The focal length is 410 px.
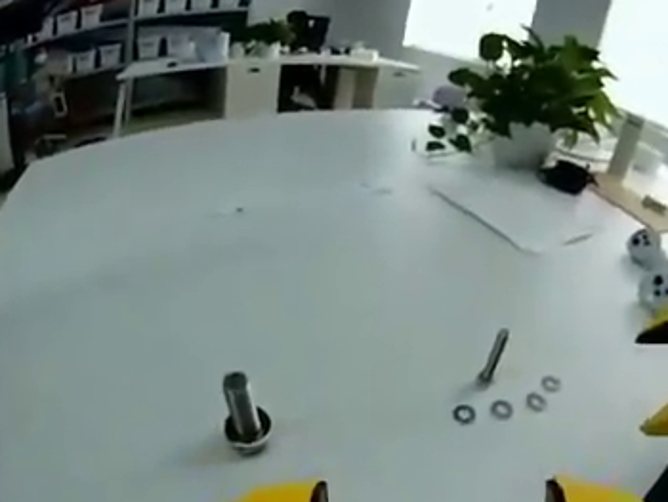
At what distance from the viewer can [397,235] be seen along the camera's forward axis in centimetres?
55.0

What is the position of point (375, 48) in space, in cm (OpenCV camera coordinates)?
(37.7, -253.7, 461.1)

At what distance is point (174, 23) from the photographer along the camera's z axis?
443.7 cm

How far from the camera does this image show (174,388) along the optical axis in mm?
316

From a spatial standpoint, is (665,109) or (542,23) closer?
(665,109)

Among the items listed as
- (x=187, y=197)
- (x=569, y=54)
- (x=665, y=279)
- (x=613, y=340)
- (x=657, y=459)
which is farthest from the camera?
(x=569, y=54)

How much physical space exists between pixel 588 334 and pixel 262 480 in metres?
0.378

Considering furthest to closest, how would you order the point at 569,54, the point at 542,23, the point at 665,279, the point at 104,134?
the point at 104,134
the point at 542,23
the point at 569,54
the point at 665,279

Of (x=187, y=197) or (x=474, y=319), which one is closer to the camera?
(x=474, y=319)

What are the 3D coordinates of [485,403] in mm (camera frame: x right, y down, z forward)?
(127, 130, 309)

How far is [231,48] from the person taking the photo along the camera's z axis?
3.190 metres

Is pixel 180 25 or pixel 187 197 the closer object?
pixel 187 197

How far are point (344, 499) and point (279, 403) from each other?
0.096 metres

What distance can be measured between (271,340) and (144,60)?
551.1 centimetres

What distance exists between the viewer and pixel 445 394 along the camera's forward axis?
0.319 m

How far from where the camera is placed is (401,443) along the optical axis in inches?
10.89

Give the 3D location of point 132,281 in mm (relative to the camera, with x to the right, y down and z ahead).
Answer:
(-243, 27, 441)

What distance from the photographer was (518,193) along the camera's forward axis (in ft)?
2.446

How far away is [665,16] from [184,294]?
9.812 feet

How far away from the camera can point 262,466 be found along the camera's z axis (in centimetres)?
25.8

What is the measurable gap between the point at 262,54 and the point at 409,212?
3.161 metres

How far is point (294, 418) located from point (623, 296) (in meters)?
0.473

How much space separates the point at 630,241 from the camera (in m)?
0.562
